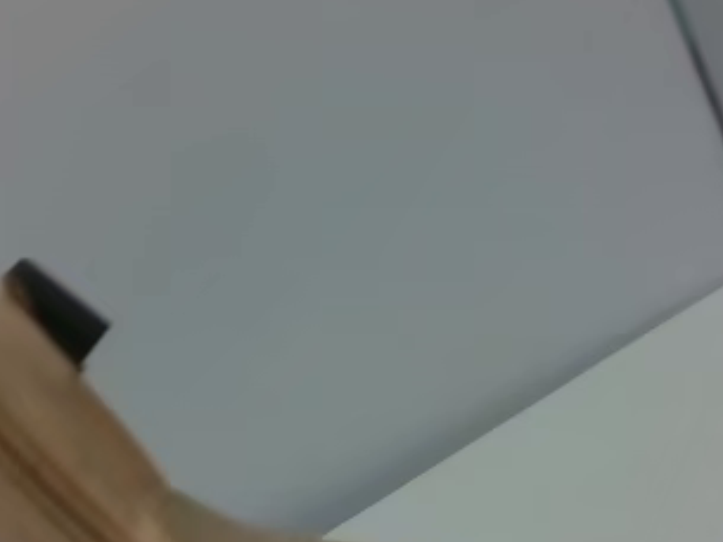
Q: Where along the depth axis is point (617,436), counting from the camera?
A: 69 cm or so.
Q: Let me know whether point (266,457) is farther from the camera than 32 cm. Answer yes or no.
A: Yes
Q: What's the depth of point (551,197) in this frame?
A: The depth is 74 cm.
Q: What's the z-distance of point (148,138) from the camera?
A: It's about 69 cm away.
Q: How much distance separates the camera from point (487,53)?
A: Depth: 72 cm.
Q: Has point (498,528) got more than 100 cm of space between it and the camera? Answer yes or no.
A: No
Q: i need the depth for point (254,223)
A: Estimated at 71 cm.
